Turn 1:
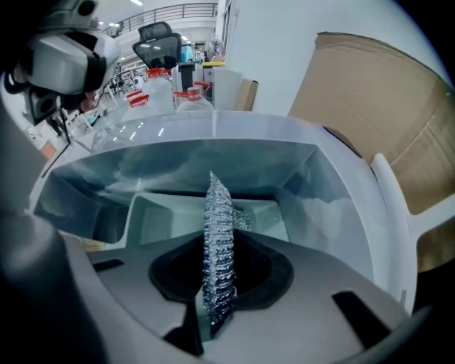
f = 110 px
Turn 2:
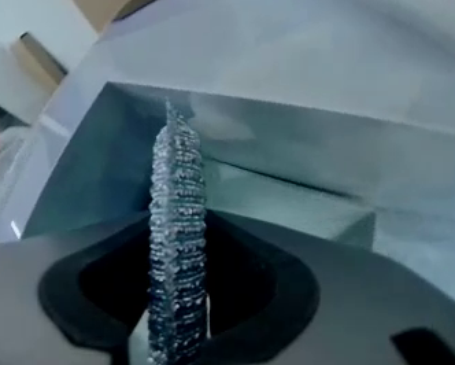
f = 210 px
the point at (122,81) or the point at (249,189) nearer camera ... the point at (122,81)
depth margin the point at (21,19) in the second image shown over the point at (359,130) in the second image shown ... 18.2 cm
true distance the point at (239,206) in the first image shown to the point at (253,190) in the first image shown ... 3.2 cm
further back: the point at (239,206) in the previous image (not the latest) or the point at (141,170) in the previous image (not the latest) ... the point at (239,206) in the previous image (not the latest)
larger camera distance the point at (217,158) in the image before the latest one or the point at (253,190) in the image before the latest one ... the point at (253,190) in the image before the latest one
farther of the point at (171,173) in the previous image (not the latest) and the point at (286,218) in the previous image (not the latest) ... the point at (286,218) in the previous image (not the latest)
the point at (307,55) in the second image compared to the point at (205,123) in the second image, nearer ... the point at (307,55) in the second image
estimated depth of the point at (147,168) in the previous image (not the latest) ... 8.3 cm
